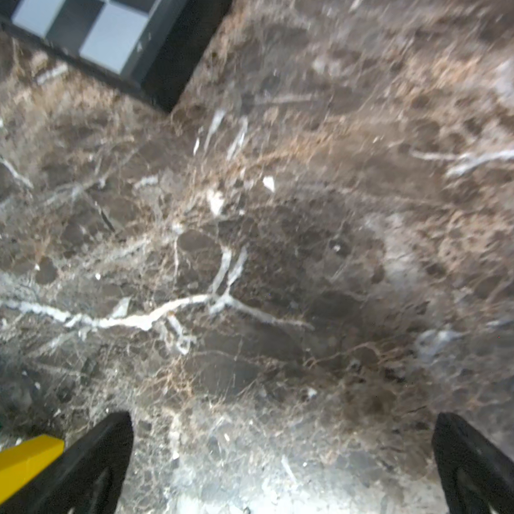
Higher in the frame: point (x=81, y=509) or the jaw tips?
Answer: the jaw tips
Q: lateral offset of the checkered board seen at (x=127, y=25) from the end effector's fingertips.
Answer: left 3.3 inches
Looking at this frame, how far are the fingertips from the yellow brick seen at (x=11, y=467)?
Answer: ~5.6 inches
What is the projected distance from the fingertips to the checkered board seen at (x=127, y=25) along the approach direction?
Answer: ~5.2 inches
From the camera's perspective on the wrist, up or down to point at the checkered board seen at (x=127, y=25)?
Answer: up
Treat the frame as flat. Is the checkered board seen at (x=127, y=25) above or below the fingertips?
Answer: above
